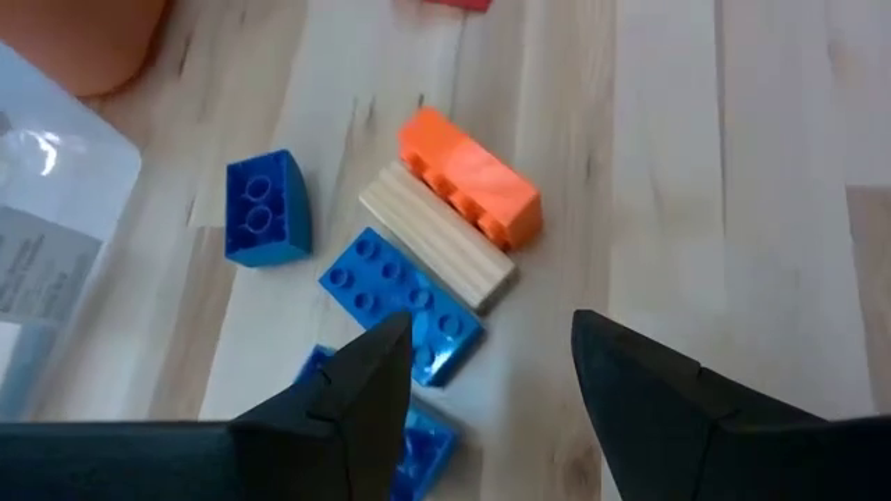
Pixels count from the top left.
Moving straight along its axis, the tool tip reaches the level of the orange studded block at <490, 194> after 7.5 centimeters.
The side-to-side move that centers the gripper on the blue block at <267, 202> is 9.4 centimeters left.
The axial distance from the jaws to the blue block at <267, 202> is 10.7 centimeters.
